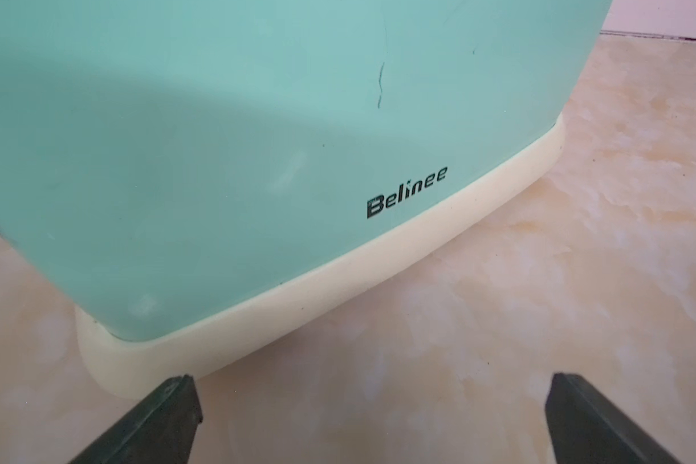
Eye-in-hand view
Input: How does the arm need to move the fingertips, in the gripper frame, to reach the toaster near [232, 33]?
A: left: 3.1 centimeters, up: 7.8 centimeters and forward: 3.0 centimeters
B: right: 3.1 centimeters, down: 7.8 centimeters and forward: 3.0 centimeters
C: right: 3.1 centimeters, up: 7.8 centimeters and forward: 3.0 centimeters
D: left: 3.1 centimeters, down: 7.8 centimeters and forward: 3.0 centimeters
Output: A
